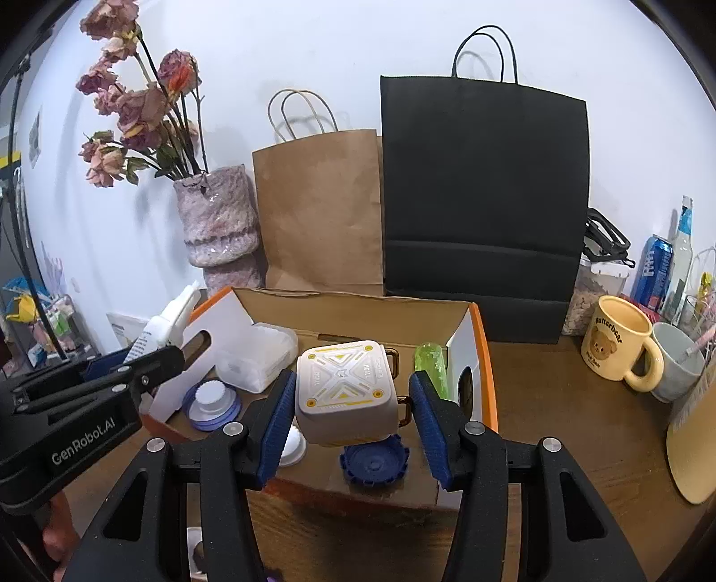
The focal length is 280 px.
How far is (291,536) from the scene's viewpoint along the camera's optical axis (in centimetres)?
14.4

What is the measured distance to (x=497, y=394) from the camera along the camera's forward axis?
25.1 centimetres

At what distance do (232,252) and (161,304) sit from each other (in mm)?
475

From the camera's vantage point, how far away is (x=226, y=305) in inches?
13.77

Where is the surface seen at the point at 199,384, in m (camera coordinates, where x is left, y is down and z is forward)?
(0.183, 0.096, 0.278)

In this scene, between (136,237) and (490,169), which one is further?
(136,237)

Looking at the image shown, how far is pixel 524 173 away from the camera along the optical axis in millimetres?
232

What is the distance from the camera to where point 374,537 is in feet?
0.467

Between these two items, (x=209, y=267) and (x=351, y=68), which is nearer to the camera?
(x=351, y=68)

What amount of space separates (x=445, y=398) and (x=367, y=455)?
0.085 meters

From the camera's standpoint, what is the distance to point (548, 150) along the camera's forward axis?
0.208 meters

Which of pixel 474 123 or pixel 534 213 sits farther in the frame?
pixel 534 213

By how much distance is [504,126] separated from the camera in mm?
215

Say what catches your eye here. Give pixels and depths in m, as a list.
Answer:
- wooden table (573, 403): 0.215 m

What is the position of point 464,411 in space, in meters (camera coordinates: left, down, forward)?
(-0.089, 0.088, 0.198)

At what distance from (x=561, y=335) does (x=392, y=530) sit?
1.127 ft

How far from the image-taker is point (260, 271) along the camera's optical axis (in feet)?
1.555

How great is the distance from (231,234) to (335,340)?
0.222m
